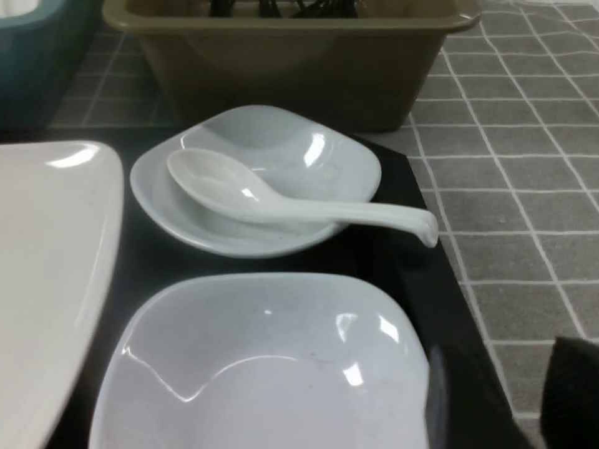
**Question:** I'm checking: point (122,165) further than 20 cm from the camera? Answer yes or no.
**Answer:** yes

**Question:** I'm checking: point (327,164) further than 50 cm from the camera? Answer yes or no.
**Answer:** no

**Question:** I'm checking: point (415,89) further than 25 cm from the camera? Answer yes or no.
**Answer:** yes

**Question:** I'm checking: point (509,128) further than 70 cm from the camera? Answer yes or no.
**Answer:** no

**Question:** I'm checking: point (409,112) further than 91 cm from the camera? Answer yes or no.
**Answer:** no

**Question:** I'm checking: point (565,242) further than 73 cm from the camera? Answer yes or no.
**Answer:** no

